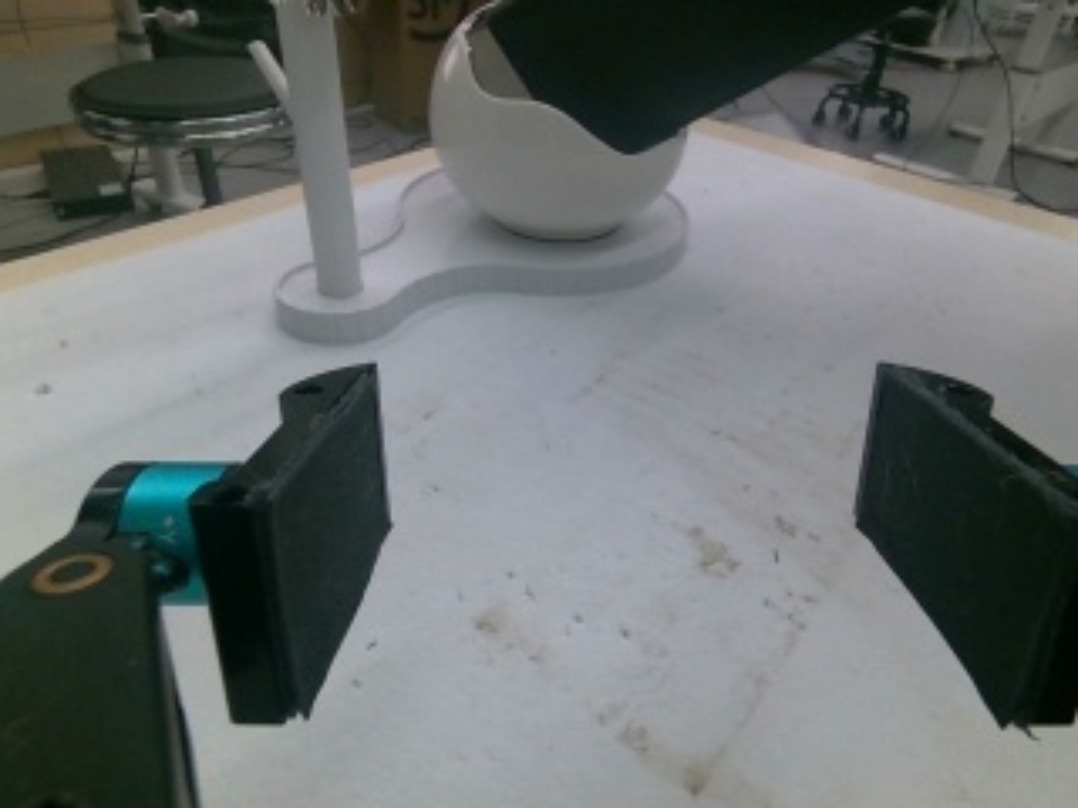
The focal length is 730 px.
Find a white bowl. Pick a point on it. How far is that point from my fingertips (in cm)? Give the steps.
Where the fingertips would meet: at (621, 452), depth ≈ 11.4 cm
White bowl: at (537, 173), depth ≈ 34.4 cm
Forward = object depth - fingertip depth = 34.4 - 11.4 = 23.0 cm
Right of the fingertips ≈ -2.0 cm
Down from the fingertips ≈ -11.6 cm
Total distance = √(forward² + right² + down²) = √(23.0² + (-2.0)² + (-11.6)²) = 25.8 cm
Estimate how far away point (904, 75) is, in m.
3.482
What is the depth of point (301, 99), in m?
0.285
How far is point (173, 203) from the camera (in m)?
1.816
